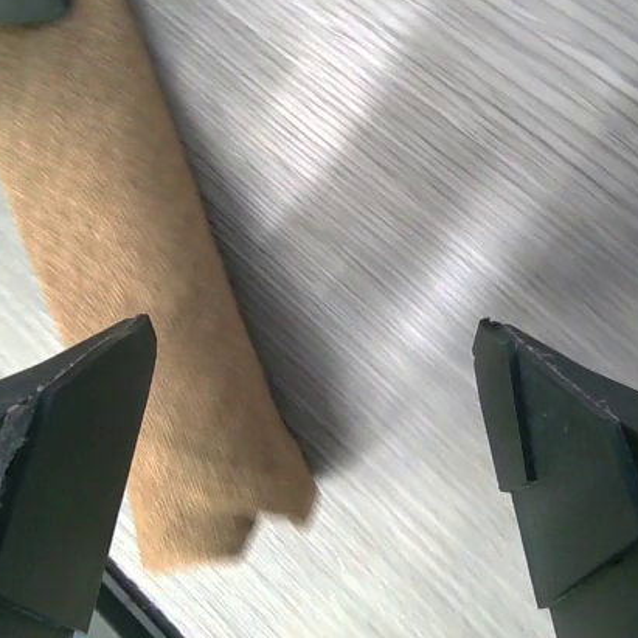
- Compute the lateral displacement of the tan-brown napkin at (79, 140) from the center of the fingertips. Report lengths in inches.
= 2.7 to the left
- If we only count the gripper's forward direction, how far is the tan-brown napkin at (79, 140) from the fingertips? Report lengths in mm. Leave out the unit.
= 58
